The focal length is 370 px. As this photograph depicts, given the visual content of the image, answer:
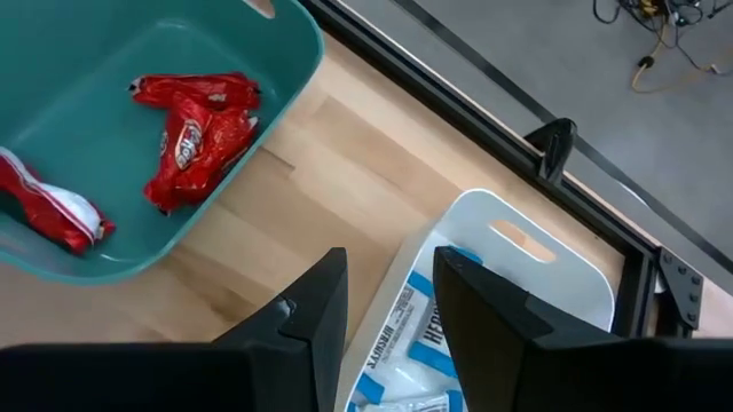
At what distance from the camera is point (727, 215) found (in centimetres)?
189.8

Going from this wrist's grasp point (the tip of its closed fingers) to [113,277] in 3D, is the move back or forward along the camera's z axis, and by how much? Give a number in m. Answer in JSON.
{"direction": "forward", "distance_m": 0.056}

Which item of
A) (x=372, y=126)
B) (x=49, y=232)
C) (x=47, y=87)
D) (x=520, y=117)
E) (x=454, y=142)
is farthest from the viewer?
(x=520, y=117)

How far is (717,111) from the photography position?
7.031 ft

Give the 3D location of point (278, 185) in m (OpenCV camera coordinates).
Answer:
(-0.065, -0.013, 0.284)

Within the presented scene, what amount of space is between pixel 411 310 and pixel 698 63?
9.552 ft

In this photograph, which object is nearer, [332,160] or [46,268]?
[46,268]

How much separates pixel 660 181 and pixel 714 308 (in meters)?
1.779

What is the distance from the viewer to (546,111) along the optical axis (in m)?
1.685

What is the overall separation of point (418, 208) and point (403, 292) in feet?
0.239

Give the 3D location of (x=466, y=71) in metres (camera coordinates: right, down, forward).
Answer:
(0.438, -0.562, 1.594)

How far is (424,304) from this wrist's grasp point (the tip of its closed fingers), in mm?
194

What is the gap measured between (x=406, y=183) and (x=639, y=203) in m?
1.868

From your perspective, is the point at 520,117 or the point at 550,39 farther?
the point at 550,39

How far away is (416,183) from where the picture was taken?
32.4cm

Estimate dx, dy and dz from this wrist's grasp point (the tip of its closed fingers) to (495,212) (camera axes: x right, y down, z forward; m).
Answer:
(0.078, -0.012, 0.143)

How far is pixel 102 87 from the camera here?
0.255 meters

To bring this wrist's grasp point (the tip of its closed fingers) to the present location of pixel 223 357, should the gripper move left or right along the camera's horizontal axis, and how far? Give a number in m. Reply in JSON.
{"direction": "left", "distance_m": 0.024}

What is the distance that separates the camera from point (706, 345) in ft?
0.121

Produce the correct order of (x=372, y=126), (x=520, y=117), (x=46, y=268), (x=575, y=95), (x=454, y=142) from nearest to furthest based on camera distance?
(x=46, y=268) → (x=372, y=126) → (x=454, y=142) → (x=520, y=117) → (x=575, y=95)

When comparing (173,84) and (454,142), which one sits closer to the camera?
(173,84)

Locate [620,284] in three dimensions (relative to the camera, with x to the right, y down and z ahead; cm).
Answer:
(25.6, 8.2, 36.9)

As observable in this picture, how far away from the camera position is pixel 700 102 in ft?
6.944

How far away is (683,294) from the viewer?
0.365 m

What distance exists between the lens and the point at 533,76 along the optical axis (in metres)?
1.717

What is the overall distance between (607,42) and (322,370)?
2486 mm

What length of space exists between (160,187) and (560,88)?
1.928 m
